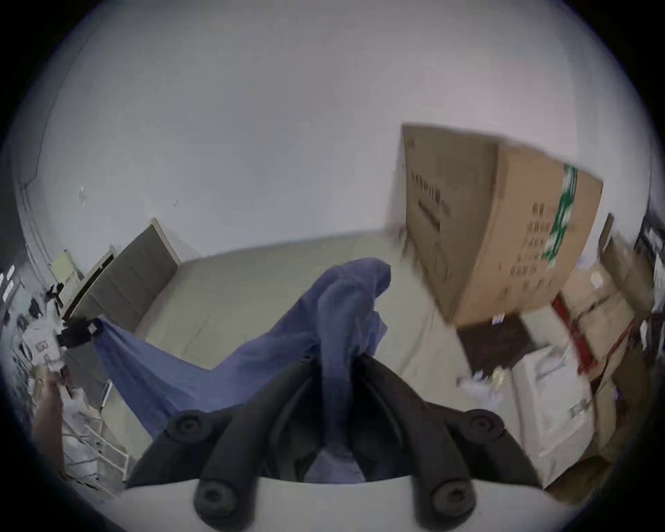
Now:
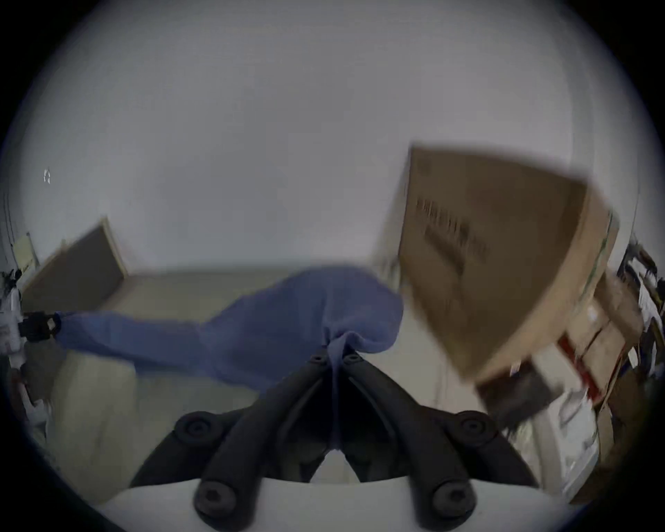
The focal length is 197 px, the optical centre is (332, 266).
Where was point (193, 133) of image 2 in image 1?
[226, 145]
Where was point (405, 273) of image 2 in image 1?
[409, 236]
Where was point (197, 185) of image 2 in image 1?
[237, 184]
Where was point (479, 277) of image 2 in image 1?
[447, 234]
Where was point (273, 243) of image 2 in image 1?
[302, 223]
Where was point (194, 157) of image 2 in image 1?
[231, 164]
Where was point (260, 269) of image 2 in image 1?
[294, 244]
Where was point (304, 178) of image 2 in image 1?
[320, 170]
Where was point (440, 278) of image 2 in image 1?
[428, 239]
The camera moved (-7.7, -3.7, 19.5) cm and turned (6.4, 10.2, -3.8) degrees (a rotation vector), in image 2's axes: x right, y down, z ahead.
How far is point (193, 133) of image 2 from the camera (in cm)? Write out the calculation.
Same point in image 1: (226, 145)
Lens distortion: too large to triangulate
Depth by eye ≈ 48.2 cm
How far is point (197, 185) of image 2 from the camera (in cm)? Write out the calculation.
Same point in image 1: (237, 184)
Lens distortion: too large to triangulate
Depth by eye ≈ 59.4 cm
